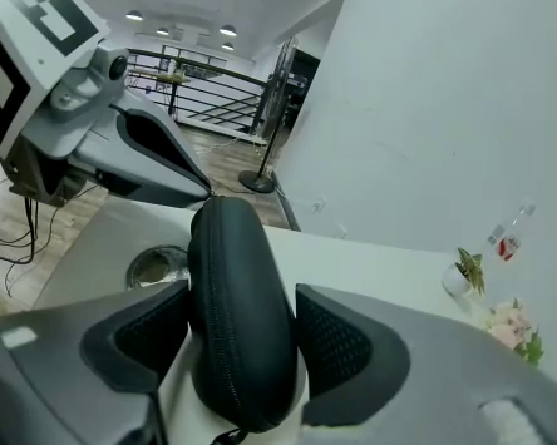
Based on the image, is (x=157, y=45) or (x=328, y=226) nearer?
(x=328, y=226)

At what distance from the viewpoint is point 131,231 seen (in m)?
0.148

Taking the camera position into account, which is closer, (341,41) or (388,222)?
(388,222)

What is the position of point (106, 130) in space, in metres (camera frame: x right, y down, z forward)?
(-0.099, -0.051, 0.074)

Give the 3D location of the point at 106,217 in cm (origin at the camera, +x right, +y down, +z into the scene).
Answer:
(-16.8, 0.1, 14.2)

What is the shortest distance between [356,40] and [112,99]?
1680mm

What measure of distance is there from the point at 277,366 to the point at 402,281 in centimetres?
27.2

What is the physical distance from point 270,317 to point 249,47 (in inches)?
205.89

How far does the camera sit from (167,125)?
130 millimetres

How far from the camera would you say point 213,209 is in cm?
12.6

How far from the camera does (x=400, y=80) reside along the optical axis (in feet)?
2.455

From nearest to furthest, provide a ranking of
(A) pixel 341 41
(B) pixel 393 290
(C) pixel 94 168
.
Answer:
(C) pixel 94 168, (B) pixel 393 290, (A) pixel 341 41

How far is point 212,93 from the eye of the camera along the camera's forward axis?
2688 mm

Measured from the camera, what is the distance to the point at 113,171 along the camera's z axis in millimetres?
77

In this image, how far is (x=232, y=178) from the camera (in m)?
1.899

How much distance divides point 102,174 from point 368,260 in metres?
0.324

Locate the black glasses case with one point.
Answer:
[231, 242]

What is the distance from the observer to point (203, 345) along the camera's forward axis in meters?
0.090
